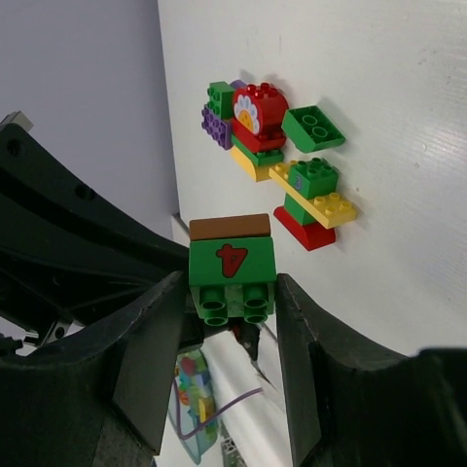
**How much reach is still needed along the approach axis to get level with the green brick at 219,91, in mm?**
305 millimeters

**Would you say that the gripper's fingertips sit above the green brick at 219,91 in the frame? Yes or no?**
no

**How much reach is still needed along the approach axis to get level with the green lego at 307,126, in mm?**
196 millimeters

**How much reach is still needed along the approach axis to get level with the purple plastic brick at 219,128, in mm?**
290 millimeters

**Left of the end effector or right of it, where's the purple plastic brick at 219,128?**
left

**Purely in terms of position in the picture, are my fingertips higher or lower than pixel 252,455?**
higher

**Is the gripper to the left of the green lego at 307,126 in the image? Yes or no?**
yes

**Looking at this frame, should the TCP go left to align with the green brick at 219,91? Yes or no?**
yes

